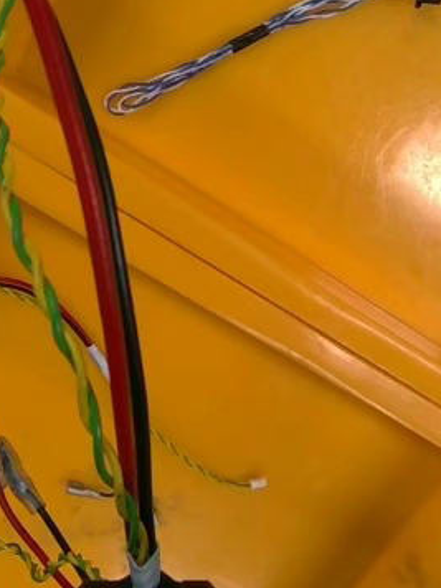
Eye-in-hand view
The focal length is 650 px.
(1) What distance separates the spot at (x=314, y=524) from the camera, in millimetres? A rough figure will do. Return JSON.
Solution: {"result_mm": 369}
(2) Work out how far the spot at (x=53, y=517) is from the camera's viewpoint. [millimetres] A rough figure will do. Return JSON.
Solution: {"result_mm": 335}
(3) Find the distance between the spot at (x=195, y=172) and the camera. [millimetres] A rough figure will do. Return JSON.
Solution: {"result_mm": 301}
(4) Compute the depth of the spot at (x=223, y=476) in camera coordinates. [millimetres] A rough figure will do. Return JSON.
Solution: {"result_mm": 348}
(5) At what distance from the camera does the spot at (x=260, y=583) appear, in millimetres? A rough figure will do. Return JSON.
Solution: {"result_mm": 374}
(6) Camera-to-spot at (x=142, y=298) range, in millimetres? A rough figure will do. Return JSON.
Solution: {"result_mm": 310}
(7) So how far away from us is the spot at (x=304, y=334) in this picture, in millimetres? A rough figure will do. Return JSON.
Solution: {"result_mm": 263}
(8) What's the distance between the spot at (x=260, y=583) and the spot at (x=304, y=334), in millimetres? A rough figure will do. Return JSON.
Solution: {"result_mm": 185}
